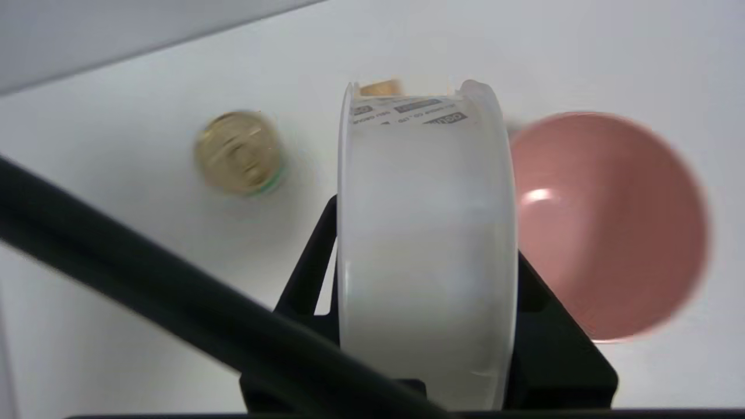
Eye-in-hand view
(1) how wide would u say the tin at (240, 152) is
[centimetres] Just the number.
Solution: 6.8
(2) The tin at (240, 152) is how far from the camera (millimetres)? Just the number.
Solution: 295
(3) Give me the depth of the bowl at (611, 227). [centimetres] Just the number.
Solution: 29.1
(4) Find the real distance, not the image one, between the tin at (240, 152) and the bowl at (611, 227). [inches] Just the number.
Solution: 11.7
